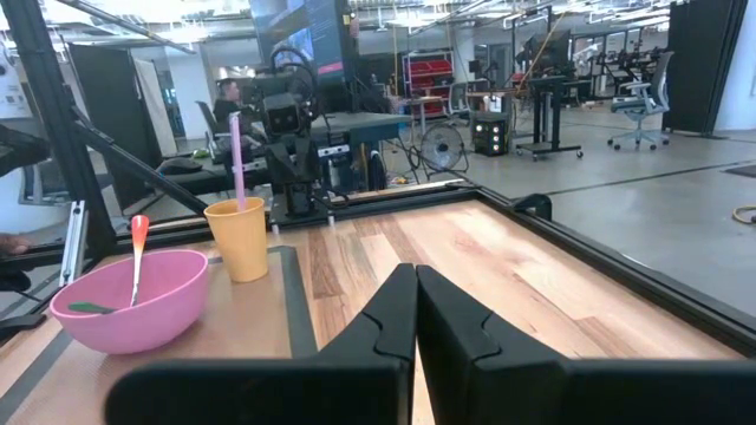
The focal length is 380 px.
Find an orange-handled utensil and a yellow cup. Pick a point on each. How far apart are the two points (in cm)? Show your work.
Orange-handled utensil: at (139, 222), depth ≈ 48.6 cm
Yellow cup: at (238, 228), depth ≈ 50.0 cm
Gap across the image ≈ 12.1 cm
Depth gap = 50.0 - 48.6 = 1.4 cm
Distance = sqrt(gap across the image^2 + depth gap^2) = sqrt(12.1^2 + 1.4^2) = 12.2 cm
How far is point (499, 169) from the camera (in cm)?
438.7
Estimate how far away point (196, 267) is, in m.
0.463
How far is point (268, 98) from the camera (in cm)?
54.9
